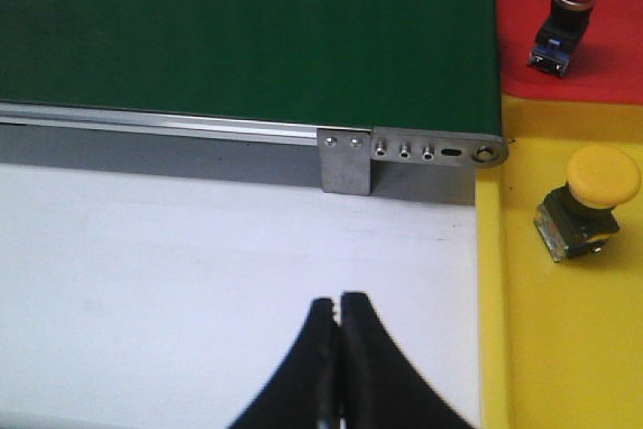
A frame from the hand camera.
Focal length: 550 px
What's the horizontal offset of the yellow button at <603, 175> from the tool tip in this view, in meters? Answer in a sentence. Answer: The lateral move that lines the hand up with the yellow button at <603, 175> is 0.138 m to the right.
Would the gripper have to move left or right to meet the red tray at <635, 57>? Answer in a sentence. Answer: To bring the tool in line with the red tray at <635, 57>, nudge it right.
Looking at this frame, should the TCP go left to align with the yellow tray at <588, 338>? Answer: No
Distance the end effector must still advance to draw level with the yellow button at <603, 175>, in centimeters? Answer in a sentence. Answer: The fingertips would draw level with the yellow button at <603, 175> after a forward move of 18.2 cm.
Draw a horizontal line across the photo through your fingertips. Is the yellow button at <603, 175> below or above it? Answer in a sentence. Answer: In the photo, the yellow button at <603, 175> is above the fingertips.
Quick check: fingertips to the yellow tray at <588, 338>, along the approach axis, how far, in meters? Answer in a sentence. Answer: Looking down the gripper's axis, the fingertips are behind the yellow tray at <588, 338> by 0.176 m.
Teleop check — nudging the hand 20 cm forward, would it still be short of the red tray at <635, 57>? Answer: Yes
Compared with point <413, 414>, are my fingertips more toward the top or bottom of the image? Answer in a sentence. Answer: The fingertips are nearer the top of the image than point <413, 414>.
